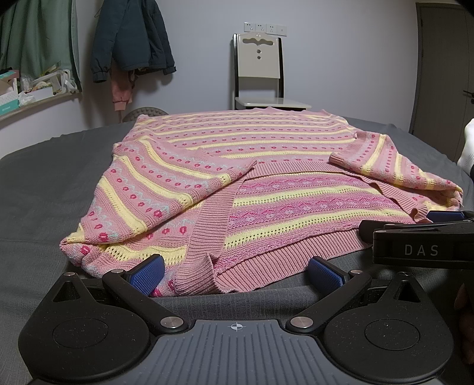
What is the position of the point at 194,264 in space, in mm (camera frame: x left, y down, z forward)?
(29, 39, 144)

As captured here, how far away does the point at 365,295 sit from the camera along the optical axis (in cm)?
8.2

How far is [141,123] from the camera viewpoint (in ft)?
1.555

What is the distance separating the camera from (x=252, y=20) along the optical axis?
4.031 feet

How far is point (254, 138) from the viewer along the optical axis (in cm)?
36.1

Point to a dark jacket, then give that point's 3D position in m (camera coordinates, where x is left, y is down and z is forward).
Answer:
(130,39), at (0.607, -0.952, 0.886)

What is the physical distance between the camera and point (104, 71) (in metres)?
0.853

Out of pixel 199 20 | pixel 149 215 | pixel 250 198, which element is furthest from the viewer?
pixel 199 20

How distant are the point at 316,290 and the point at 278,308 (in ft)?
0.084

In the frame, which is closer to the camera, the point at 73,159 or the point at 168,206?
the point at 168,206

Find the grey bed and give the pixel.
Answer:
[44,189]

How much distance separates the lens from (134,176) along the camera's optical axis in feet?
0.786

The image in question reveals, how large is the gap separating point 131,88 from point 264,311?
155.5 cm

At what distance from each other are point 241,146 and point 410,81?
2628 millimetres

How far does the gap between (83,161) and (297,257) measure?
357 mm

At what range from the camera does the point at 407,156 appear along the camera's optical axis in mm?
370

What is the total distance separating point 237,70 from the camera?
4.471 ft

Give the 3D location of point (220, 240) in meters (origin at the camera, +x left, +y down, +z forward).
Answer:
(0.014, 0.026, 0.175)

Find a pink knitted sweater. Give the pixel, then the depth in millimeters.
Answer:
(267, 166), 271 millimeters

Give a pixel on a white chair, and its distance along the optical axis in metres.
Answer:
[259, 77], 1.414 metres

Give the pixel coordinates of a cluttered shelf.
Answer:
(26,95)

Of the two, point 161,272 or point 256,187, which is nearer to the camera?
point 161,272
